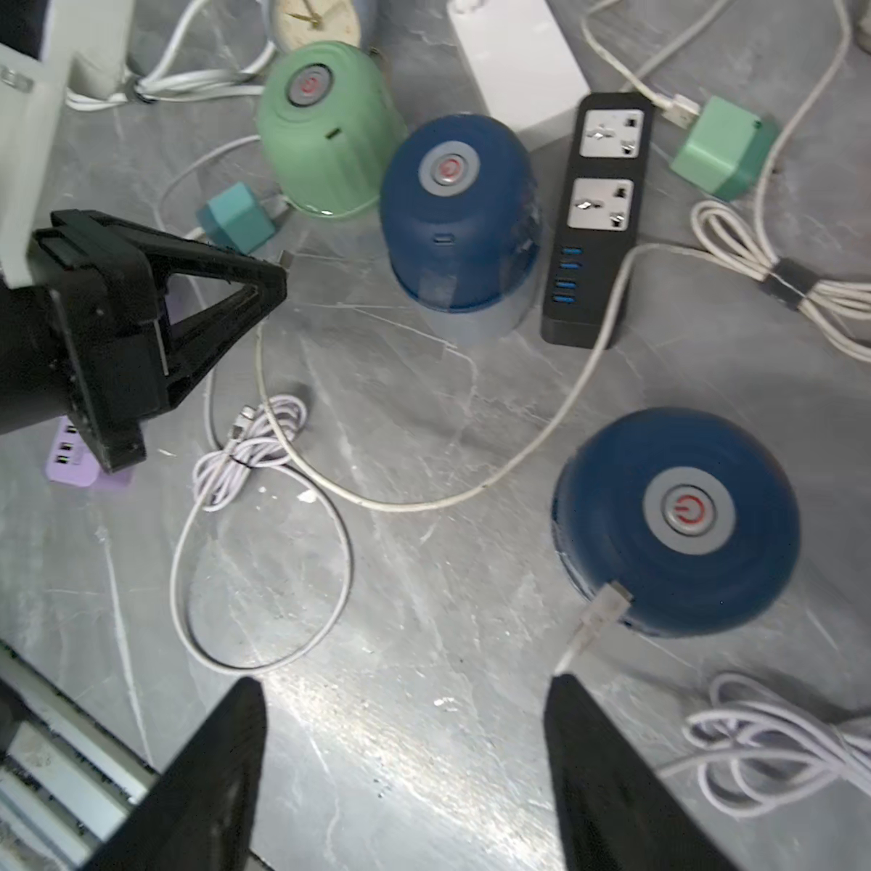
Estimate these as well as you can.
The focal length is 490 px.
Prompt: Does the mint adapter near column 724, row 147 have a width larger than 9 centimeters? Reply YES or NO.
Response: NO.

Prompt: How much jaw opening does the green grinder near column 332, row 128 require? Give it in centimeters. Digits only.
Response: 8.0

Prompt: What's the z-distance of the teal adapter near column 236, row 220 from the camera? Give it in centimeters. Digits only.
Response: 37.4

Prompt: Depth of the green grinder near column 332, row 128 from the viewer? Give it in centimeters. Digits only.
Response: 26.9

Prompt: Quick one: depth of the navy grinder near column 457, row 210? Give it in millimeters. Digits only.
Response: 232

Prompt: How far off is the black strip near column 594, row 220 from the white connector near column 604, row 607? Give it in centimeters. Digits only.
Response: 22.2

